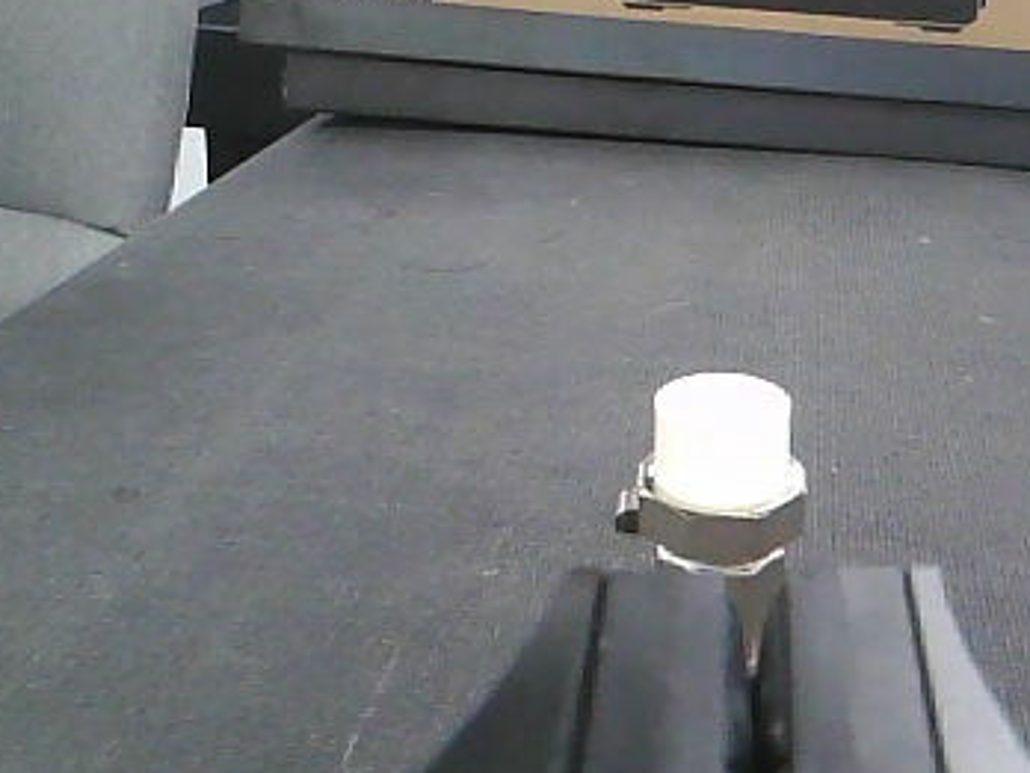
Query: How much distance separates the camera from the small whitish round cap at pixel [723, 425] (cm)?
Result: 33.6 centimeters
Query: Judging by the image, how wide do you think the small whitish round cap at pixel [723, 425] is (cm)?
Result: 3.1 centimeters
